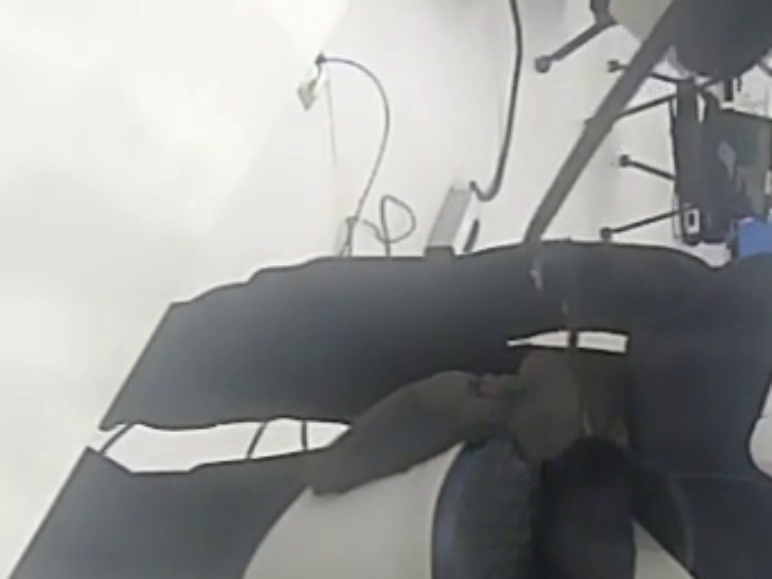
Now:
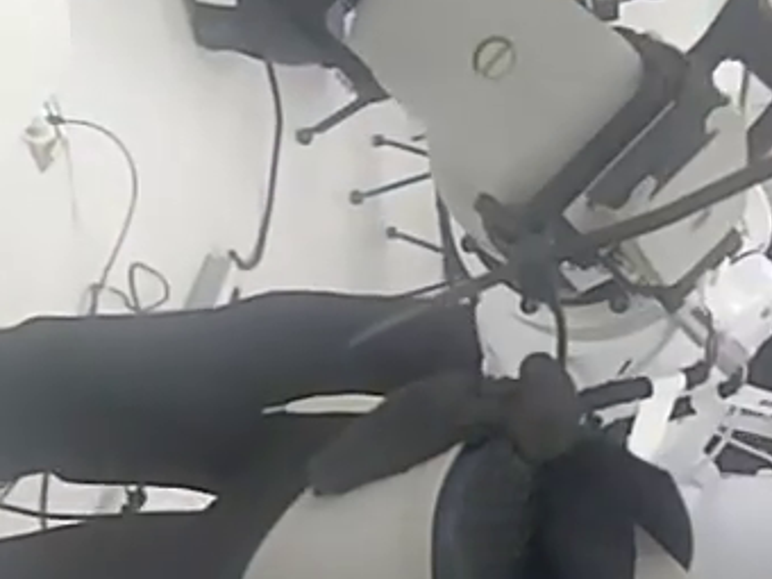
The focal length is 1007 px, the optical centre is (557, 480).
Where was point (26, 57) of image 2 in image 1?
out of view
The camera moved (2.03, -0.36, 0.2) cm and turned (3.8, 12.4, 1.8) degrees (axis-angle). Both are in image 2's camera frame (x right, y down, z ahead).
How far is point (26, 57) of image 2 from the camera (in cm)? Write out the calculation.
Match in image 1: out of view, so can't triangulate
Depth ≈ 53.6 cm
